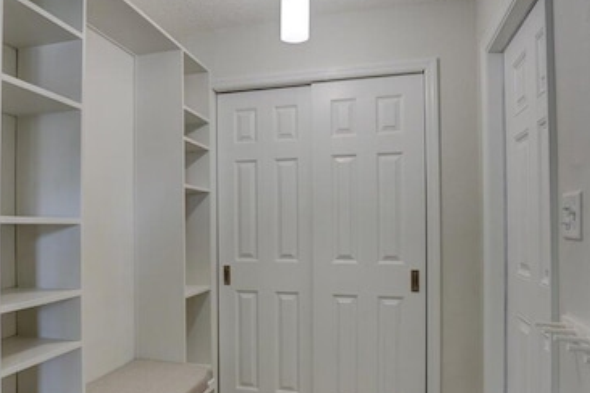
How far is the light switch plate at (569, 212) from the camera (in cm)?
124.1
